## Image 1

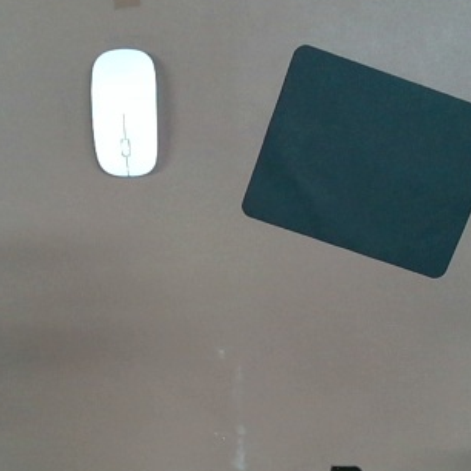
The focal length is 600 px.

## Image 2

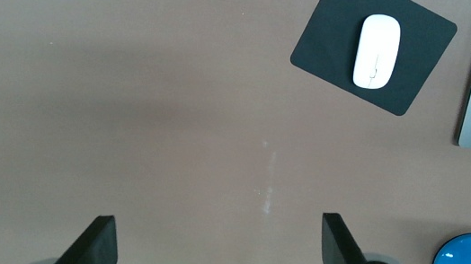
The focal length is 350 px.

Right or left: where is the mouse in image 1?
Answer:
left
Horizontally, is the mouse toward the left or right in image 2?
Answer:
right
